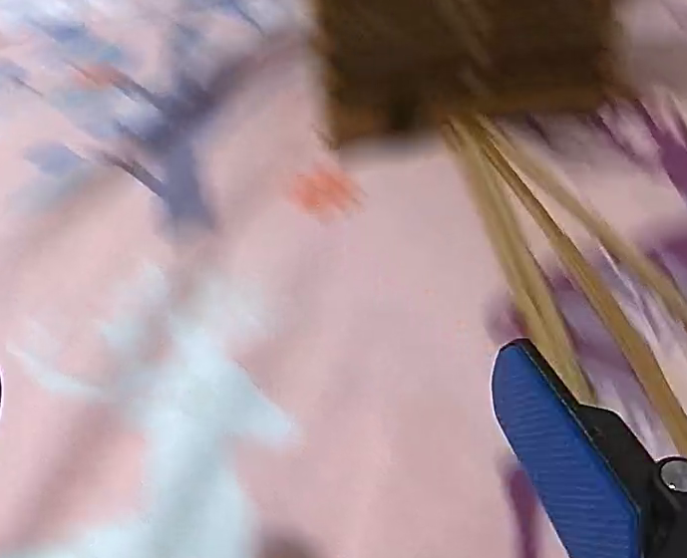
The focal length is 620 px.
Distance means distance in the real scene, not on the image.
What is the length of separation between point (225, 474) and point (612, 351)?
0.441ft

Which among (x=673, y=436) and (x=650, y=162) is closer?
(x=673, y=436)

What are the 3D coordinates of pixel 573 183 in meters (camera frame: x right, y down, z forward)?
(0.102, -0.038, 0.255)

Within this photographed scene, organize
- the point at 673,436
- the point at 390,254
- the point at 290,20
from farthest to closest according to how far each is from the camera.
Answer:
the point at 290,20 > the point at 390,254 > the point at 673,436

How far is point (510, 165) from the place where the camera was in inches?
10.34

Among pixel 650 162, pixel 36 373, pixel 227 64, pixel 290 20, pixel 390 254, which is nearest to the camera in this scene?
pixel 36 373

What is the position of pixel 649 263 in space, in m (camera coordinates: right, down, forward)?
(0.122, -0.002, 0.223)

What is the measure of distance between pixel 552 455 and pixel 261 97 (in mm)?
256

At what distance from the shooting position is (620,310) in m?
0.211

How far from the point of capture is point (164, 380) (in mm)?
202

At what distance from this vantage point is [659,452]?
175mm

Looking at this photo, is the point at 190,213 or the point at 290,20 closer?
the point at 190,213

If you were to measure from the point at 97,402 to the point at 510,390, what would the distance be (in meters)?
0.142

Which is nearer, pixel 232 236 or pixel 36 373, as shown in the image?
pixel 36 373

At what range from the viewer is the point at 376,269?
23.1 cm

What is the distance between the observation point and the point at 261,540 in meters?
0.167

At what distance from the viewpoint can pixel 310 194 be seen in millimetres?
260

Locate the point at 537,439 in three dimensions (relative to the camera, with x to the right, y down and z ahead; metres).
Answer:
(0.035, 0.029, 0.103)

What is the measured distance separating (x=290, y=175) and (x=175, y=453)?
0.442ft

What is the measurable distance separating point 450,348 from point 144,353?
10.6cm

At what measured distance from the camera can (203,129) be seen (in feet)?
0.957

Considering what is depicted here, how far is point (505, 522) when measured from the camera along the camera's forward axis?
168 millimetres

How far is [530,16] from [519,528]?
19.8 cm
